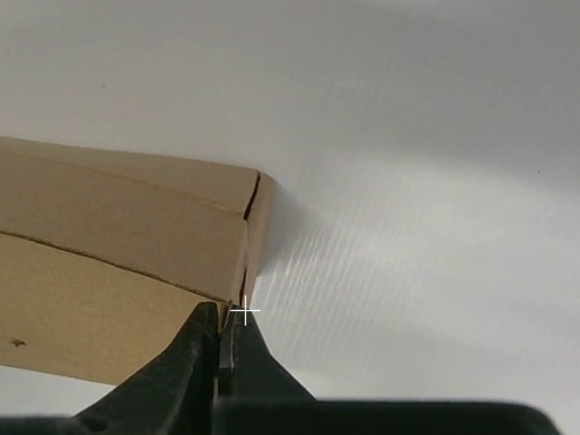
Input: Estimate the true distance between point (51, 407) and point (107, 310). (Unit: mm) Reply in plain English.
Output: It comes to 161 mm.
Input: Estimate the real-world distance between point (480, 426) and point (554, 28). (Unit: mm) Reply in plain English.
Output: It's about 228 mm.
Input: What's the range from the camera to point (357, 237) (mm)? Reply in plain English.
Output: I'd estimate 256 mm.
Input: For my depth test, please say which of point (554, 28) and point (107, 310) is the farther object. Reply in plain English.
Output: Point (554, 28).
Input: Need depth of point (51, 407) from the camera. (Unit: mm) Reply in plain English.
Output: Maybe 292 mm.
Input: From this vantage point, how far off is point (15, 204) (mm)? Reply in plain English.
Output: 157 mm, roughly.
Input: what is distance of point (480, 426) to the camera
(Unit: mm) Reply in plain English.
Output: Point (480, 426) sits about 33 mm away.
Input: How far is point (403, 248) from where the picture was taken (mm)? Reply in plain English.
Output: It's 257 mm away.
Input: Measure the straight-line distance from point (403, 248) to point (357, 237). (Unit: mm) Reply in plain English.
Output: The distance is about 21 mm.
